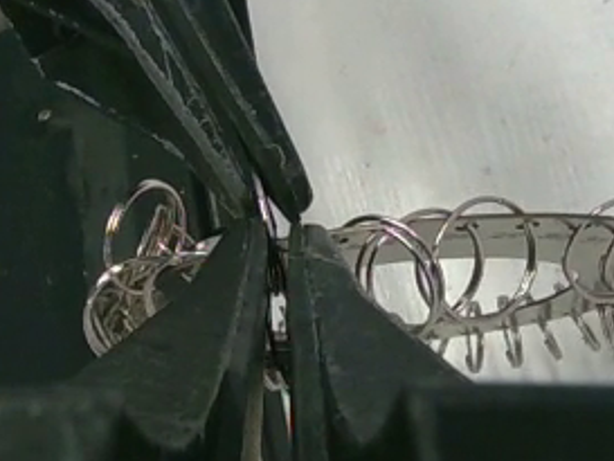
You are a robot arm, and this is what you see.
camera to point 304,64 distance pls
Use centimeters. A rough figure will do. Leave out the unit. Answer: 40
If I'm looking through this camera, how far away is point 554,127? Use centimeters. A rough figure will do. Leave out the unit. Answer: 35
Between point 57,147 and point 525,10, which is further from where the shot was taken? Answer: point 57,147
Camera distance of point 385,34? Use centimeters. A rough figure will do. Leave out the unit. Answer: 39
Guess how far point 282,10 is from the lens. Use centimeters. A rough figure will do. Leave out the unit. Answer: 41
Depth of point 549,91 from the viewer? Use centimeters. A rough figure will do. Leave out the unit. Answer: 35
